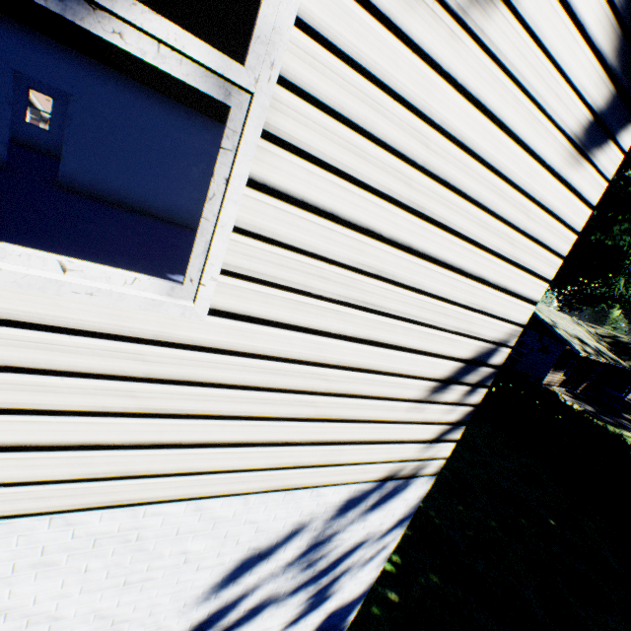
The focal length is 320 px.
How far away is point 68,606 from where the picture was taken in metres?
1.53

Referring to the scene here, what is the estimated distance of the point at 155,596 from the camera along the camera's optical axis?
5.76ft

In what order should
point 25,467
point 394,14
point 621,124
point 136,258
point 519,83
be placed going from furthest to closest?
1. point 136,258
2. point 621,124
3. point 519,83
4. point 25,467
5. point 394,14

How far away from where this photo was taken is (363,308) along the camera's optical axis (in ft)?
5.08

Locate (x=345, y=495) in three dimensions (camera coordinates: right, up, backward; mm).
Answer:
(203, -1212, -2125)

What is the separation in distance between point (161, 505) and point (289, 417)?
729 millimetres

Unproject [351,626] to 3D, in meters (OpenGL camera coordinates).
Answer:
(0.52, -4.45, -4.52)

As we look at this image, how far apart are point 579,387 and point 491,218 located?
3453cm

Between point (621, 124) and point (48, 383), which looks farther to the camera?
point (621, 124)

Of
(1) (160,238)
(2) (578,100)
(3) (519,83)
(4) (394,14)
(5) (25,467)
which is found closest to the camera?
(4) (394,14)

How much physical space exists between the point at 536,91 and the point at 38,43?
10922 mm

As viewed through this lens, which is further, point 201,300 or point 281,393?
point 281,393

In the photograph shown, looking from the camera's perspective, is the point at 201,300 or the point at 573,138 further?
the point at 573,138

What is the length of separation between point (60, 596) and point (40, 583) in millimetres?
152

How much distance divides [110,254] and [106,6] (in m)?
4.62

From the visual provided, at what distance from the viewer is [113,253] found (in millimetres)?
4785

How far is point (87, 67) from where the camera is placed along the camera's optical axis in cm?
785

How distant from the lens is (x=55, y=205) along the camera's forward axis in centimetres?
627

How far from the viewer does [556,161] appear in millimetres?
1690

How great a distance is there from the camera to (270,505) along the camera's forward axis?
1850 millimetres

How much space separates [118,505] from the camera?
1.42 metres

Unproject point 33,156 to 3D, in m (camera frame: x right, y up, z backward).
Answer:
(-11.09, 6.25, -12.38)

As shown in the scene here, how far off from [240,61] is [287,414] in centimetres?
520
